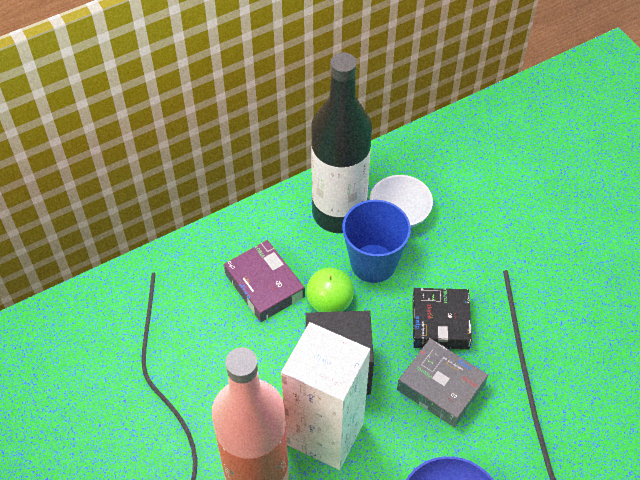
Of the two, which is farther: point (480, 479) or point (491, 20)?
point (491, 20)

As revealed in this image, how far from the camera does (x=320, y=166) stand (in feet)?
4.33

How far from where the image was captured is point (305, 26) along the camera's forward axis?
1.56m

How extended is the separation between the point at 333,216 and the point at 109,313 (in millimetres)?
324

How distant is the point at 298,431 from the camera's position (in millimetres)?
1204

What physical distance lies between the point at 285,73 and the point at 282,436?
699 millimetres

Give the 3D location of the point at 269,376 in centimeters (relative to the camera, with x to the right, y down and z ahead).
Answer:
(-6.4, 17.3, 130.9)

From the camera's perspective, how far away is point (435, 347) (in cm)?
129.8

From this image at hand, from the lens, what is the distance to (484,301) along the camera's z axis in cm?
137.0

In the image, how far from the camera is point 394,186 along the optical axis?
1.45m

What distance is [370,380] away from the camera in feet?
4.13

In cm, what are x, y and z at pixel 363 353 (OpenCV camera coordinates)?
(4.6, 12.1, 110.4)

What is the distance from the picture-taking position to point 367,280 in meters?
1.38

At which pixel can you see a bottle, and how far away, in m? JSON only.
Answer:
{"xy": [250, 423], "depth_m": 1.045}

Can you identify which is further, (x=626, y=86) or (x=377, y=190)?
(x=626, y=86)

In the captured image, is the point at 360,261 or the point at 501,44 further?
the point at 501,44

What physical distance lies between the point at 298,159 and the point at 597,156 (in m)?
0.54

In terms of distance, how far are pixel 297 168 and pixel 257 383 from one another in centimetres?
86.7
